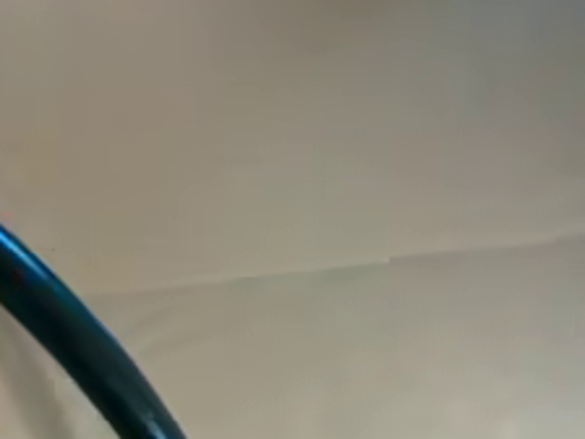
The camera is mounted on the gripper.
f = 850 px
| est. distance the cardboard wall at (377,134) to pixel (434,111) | 6cm |
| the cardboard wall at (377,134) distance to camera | 88cm |
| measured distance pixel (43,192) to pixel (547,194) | 53cm |
